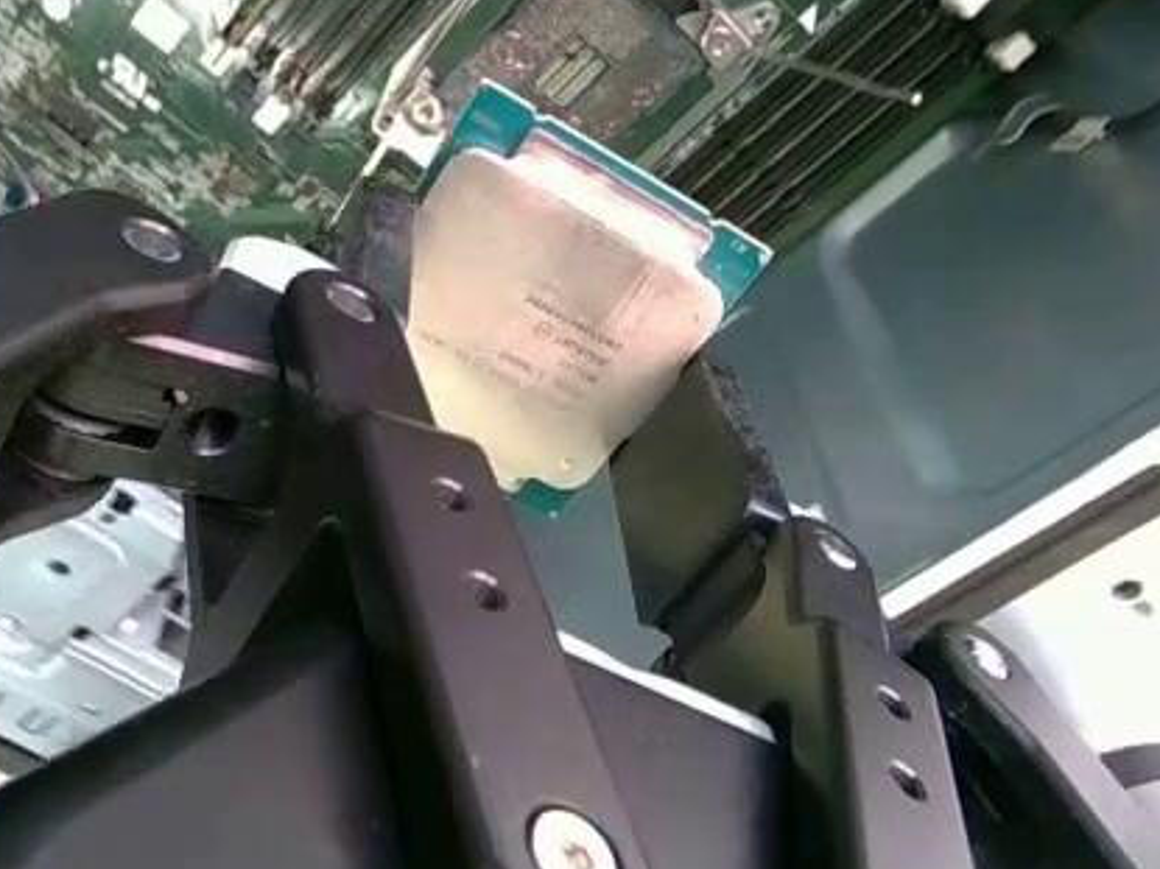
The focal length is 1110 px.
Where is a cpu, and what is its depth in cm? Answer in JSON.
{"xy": [566, 300], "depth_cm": 14.5}
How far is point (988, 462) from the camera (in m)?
0.24
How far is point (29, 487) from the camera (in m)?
0.10
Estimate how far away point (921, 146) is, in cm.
32.4
